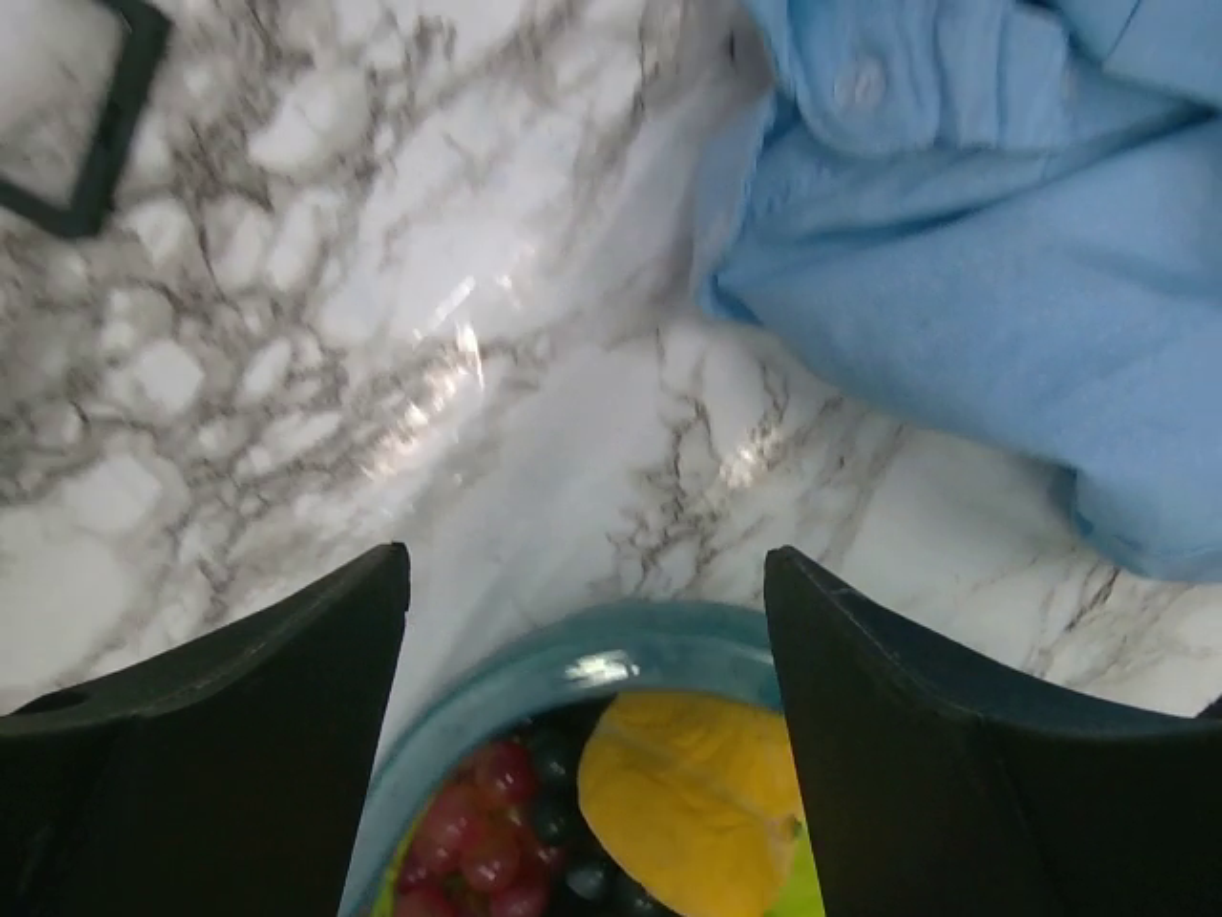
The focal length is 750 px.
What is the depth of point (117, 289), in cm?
22.5
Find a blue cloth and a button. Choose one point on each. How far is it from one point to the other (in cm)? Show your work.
Blue cloth: at (965, 205), depth: about 18.9 cm
Button: at (860, 86), depth: about 17.2 cm
Gap in the image plane: about 3.9 cm
Depth gap = 18.9 - 17.2 = 1.7 cm
Straight-line distance = sqrt(gap in the image plane^2 + depth gap^2) = sqrt(3.9^2 + 1.7^2) = 4.3 cm
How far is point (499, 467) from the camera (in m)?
0.243
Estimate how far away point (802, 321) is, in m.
0.203
